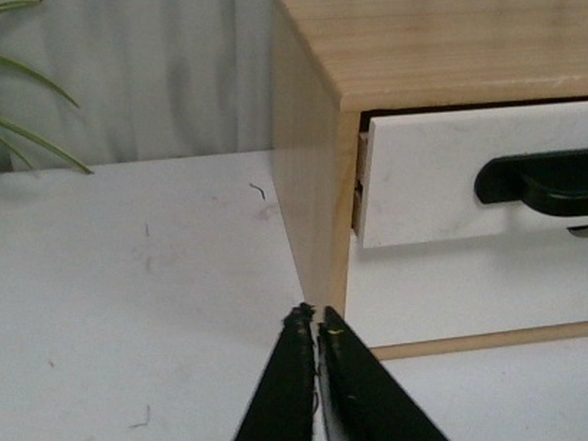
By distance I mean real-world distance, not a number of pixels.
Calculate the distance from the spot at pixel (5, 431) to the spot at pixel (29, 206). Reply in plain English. The actual distance between the spot at pixel (5, 431) and the spot at pixel (29, 206) is close to 27.0 centimetres.
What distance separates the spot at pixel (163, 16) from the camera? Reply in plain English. The distance from the camera to the spot at pixel (163, 16) is 55.5 centimetres.
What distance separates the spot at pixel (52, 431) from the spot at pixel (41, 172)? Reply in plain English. A straight line from the spot at pixel (52, 431) to the spot at pixel (41, 172) would be 35.0 centimetres long.
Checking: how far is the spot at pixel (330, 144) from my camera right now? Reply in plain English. Seen from the camera, the spot at pixel (330, 144) lies at a depth of 32.5 centimetres.
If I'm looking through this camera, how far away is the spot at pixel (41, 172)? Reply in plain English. From where the picture was taken, the spot at pixel (41, 172) is about 62.6 centimetres away.
